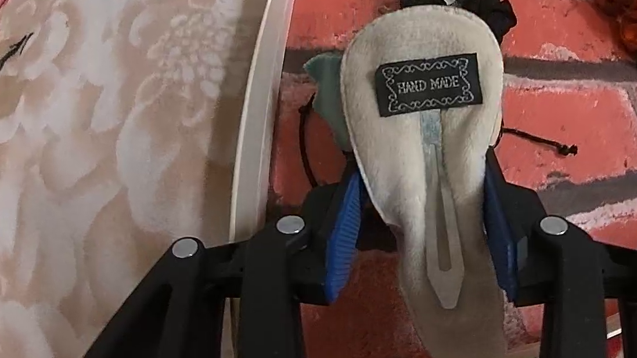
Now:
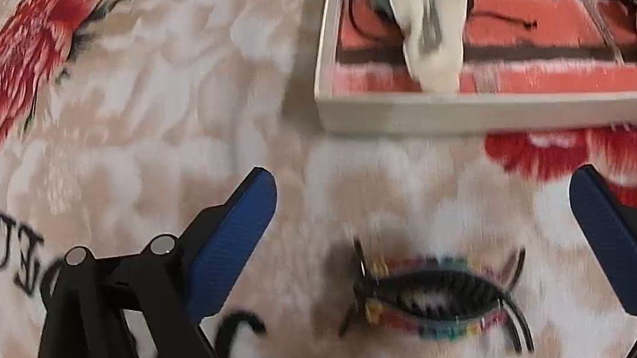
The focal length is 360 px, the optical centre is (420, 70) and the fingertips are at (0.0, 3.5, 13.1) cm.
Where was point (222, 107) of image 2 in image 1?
[116, 293]
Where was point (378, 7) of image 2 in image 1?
[344, 146]
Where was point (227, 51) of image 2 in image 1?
[112, 191]
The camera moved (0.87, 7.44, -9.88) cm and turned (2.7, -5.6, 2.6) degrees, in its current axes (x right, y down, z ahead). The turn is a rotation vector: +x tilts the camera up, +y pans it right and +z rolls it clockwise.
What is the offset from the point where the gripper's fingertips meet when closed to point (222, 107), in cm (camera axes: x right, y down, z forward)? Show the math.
Same point in image 1: (116, 293)
Lens distortion: too large to triangulate
Depth by eye ≈ 18.7 cm
Right of the camera ≈ -11.6 cm
Down from the camera ≈ 2.2 cm
From the fingertips = (right, down, depth) − fingertips = (-11.6, 2.2, 18.7) − (0.0, 3.5, 13.1) = (-11.6, -1.3, 5.6) cm
Would closing now pinch that exact spot? no
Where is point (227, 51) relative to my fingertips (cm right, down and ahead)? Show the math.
Same point in image 1: (112, 191)
Lens distortion: too large to triangulate
Depth by eye ≈ 21.4 cm
Right of the camera ≈ -12.8 cm
Down from the camera ≈ -1.2 cm
From the fingertips = (right, down, depth) − fingertips = (-12.8, -1.2, 21.4) − (0.0, 3.5, 13.1) = (-12.8, -4.7, 8.3) cm
Would closing now pinch that exact spot? no
